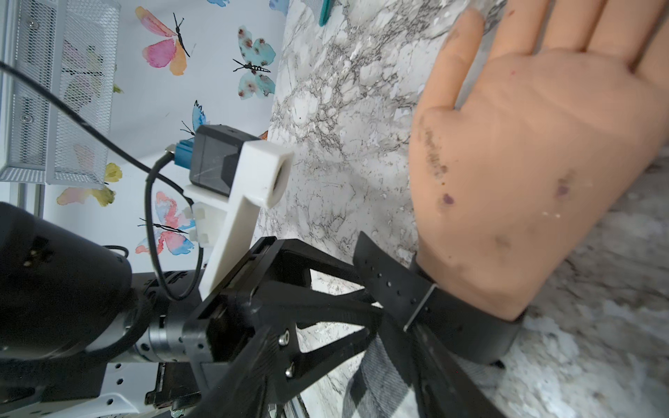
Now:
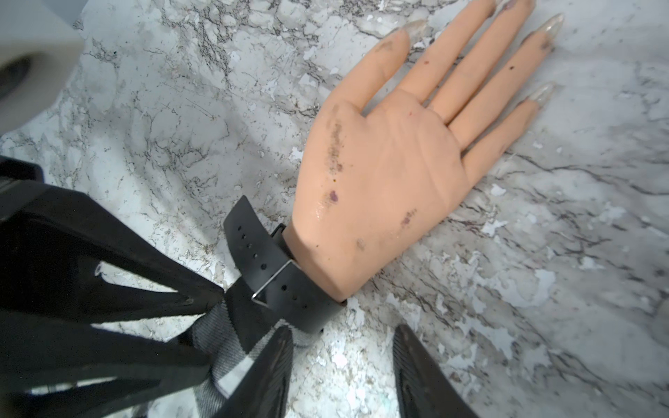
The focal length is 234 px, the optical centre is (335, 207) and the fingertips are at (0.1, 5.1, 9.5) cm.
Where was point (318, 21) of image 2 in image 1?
[392, 61]
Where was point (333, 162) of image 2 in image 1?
[435, 167]
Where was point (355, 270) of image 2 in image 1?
[509, 274]
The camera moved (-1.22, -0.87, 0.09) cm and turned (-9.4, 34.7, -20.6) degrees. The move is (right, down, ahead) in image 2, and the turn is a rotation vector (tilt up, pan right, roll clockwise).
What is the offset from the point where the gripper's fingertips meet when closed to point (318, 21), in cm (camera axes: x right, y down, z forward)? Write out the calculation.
Match in image 1: (392, 61)
Lens distortion: small, but non-square pixels can throw off triangulation
Depth ≈ 20.1 cm
Right of the camera ≈ -1.5 cm
Down from the camera ≈ -14.9 cm
From the fingertips = (right, down, depth) - fingertips = (-1.5, -14.9, 20.1) - (0.1, 5.1, 9.5) = (-1.6, -20.0, 10.6) cm
Between the fingers? no
